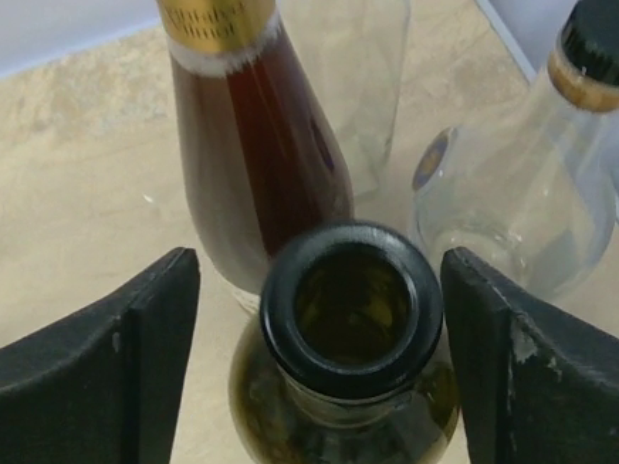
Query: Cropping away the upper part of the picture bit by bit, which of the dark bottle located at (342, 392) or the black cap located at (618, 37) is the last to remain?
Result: the dark bottle
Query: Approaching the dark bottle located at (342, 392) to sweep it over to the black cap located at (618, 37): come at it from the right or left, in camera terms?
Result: left
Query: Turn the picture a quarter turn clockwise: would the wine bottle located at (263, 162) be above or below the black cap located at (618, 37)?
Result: above
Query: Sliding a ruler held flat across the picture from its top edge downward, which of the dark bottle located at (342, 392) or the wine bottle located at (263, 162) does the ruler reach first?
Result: the wine bottle
